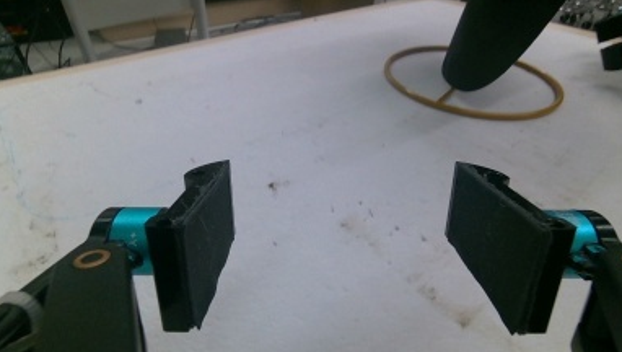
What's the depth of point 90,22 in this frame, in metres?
About 1.507 m
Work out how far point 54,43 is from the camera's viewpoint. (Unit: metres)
About 2.106 m
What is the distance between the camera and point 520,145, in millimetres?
About 253 mm
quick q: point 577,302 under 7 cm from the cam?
No
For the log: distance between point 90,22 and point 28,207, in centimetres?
About 168.0 cm
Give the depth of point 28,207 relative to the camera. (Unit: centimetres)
About 18.8 cm
